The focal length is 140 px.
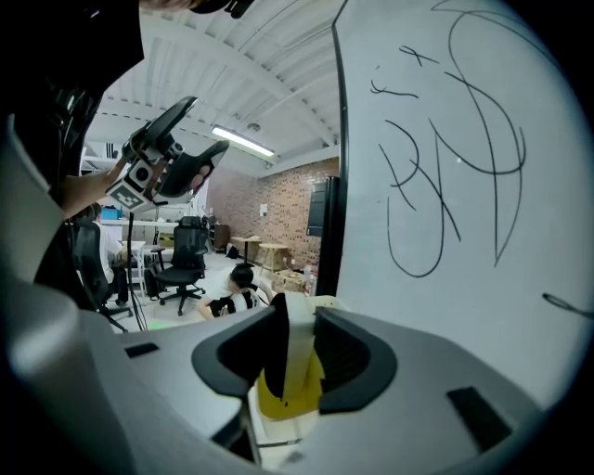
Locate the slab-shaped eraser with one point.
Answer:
(295, 371)

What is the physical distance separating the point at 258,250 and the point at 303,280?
196.7 centimetres

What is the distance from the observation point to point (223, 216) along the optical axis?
17.699 feet

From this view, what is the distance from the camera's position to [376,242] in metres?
0.119

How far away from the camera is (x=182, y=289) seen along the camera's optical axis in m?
1.535

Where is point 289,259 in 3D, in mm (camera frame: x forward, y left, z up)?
(2992, 109, -504)

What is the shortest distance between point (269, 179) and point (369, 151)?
379.3 centimetres

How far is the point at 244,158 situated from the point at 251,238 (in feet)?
6.865

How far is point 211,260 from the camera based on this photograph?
365.2cm

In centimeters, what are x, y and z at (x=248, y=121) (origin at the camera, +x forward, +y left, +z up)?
(200.4, 80.8, 202.9)

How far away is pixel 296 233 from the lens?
290.0 centimetres

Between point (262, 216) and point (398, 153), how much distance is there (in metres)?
3.734

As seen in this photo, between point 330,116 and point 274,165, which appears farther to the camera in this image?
point 274,165

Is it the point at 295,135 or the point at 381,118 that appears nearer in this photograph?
the point at 381,118

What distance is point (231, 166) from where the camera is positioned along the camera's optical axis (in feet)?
10.008

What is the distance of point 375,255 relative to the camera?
0.391 ft

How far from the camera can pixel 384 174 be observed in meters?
0.108

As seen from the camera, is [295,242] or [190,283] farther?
[295,242]
